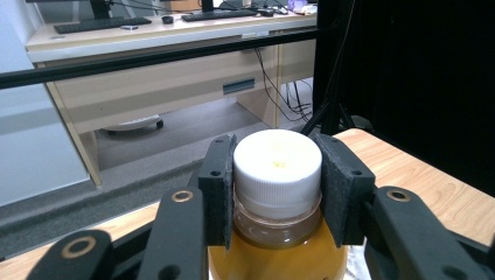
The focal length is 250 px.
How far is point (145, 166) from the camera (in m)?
1.510
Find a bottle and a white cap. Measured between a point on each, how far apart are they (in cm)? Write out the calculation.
Bottle: pixel (284, 249), depth ≈ 8.5 cm
White cap: pixel (277, 155), depth ≈ 8.9 cm
Difference across the image ≈ 3.1 cm
Depth difference = 8.9 − 8.5 = 0.4 cm
Distance = √(difference across the image² + depth difference²) = √(3.1² + 0.4²) = 3.1 cm
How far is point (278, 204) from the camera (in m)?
0.081
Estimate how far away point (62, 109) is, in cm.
112.7
